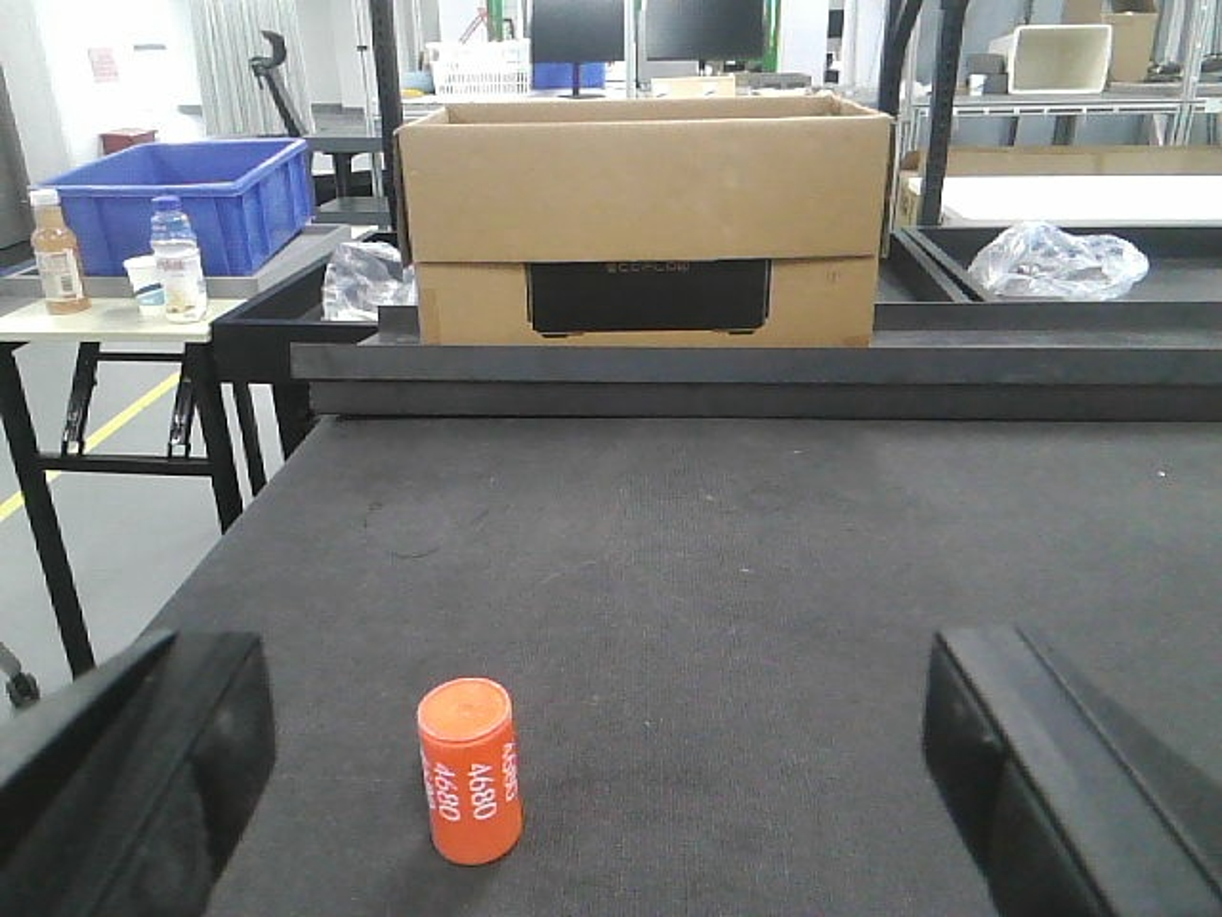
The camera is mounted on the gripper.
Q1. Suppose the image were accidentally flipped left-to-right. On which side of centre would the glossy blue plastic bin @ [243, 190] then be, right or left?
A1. right

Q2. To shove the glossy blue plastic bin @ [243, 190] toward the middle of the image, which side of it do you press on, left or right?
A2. left

